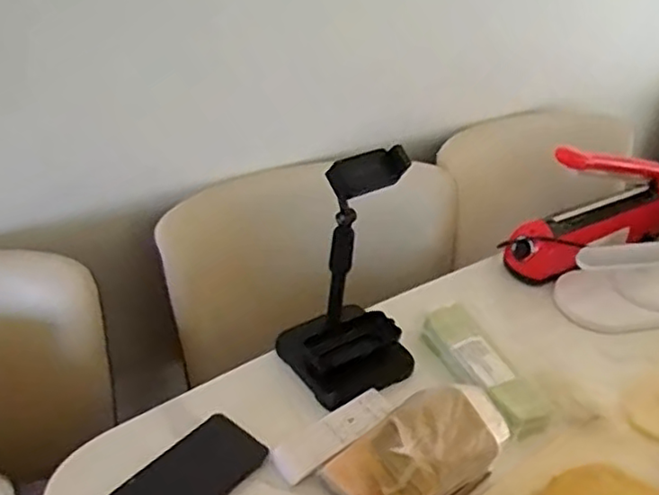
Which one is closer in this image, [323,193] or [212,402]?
[212,402]

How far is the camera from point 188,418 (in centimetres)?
63.0

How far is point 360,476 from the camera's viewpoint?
585mm

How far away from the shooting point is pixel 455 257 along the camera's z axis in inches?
39.39

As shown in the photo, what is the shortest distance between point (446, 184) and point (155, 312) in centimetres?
46.1

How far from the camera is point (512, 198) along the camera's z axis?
3.721 feet

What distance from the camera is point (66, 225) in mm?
808

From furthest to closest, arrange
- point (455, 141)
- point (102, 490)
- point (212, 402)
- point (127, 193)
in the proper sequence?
point (455, 141) → point (127, 193) → point (212, 402) → point (102, 490)

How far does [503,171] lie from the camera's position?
44.23 inches

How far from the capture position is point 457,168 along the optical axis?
1048mm

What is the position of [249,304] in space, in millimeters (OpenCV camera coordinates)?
(-109, 79, 886)

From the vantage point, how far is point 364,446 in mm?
600

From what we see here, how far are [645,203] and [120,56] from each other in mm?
774

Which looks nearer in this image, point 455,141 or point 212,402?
point 212,402

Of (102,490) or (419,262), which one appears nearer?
(102,490)

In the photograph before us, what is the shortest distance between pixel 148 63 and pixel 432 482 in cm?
44.1

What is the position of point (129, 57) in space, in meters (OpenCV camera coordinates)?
(-0.170, -0.161, 0.563)

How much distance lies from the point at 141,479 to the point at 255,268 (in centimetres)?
35.7

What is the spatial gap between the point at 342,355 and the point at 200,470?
0.195 meters

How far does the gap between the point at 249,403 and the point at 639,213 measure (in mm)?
656

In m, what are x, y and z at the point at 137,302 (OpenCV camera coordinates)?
(-0.270, 0.079, 0.914)

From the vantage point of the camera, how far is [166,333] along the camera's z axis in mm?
951

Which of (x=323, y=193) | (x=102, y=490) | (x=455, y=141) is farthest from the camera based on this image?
(x=455, y=141)
